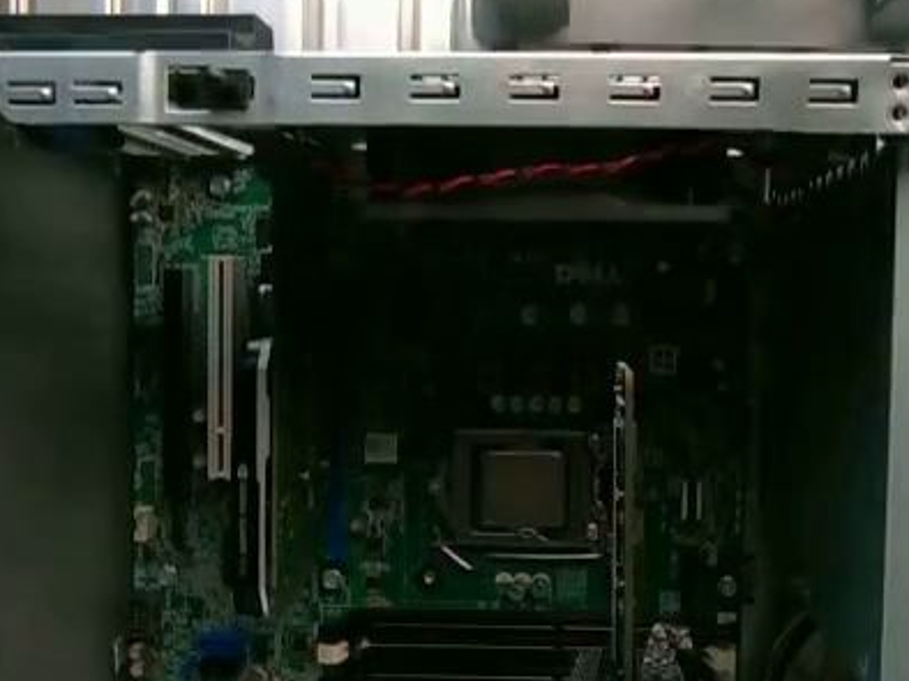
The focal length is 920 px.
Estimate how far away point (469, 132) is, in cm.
21.3
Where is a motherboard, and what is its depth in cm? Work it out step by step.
Pixel: (381, 425)
Edge pixels: (135, 464), (750, 479)
Size in pixels = sqrt((750 - 135)**2 + (479 - 464)**2) = 615 px
True size ~ 24.5 cm
Depth = focal length * true size / size in pixels = 920 * 24.5 / 615 = 36.7 cm
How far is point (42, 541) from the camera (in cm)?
31.0
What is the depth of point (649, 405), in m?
0.36
